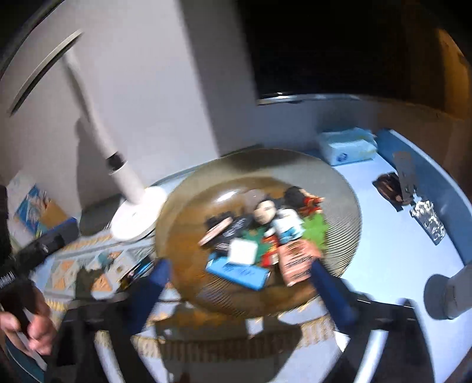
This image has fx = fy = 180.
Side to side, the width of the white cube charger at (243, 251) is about 0.033 m.
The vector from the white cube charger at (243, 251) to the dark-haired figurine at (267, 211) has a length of 0.066 m.
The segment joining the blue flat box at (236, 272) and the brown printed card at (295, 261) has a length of 0.072 m.
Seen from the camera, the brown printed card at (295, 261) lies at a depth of 0.192 m.
